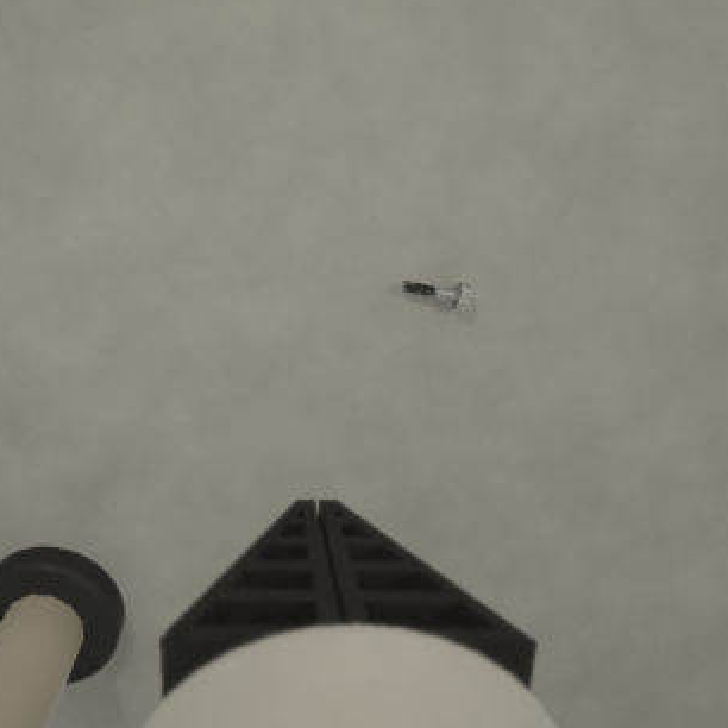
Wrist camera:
1. Does the point at (124,703) or the bolt at (443,293) sit farther from the camera? Tell me briefly.
The point at (124,703), I'd say.
2. How far off is the point at (512,381) from whoever took this picture? I need it in millimeters. Tell me briefly.
Depth: 400 millimeters.
3. Depth to the point at (108,10), please. I need it in millimeters. Answer in a sentence.
It's about 324 millimeters away.
4. Depth order question: does the point at (488,584) come after the point at (672,198) going away from the camera?
Yes.
